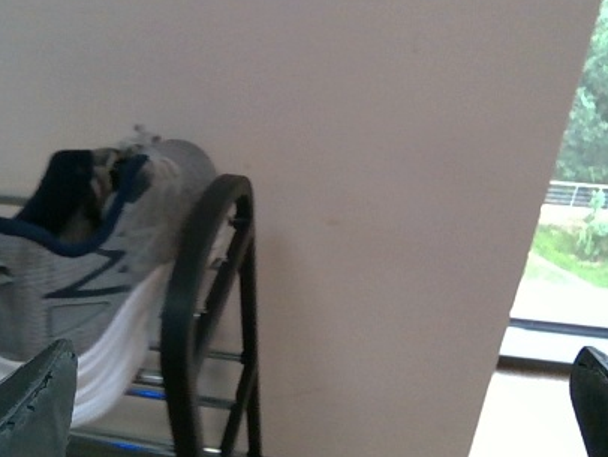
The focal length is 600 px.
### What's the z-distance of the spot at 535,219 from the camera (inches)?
20.4in

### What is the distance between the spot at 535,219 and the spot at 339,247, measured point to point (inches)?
6.7in

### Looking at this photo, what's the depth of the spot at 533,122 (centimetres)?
46.9cm

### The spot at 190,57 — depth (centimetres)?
45.5cm

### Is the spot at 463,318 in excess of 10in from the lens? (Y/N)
Y

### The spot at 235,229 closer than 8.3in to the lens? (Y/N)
N

